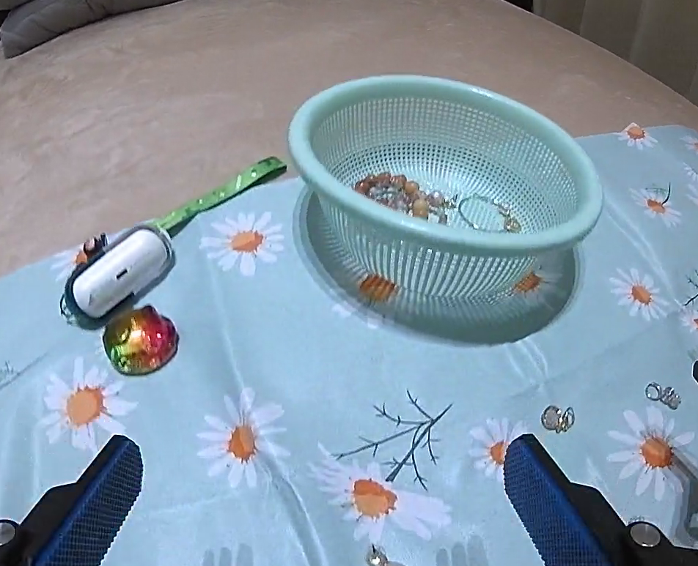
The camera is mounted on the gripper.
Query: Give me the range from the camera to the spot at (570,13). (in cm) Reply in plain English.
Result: 130.7 centimeters, roughly.
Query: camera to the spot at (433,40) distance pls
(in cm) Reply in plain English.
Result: I'd say 64.9 centimeters.
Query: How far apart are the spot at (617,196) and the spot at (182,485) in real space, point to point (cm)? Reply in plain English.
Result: Around 42.3 centimeters, point to point.
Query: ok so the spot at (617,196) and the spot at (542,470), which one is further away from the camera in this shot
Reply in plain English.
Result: My answer is the spot at (617,196).
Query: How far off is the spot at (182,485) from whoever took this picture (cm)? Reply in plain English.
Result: That's 20.1 centimeters.
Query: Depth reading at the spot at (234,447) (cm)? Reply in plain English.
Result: I'd say 21.9 centimeters.
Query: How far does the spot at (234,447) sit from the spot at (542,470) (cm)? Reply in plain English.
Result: About 17.2 centimeters, straight-line.
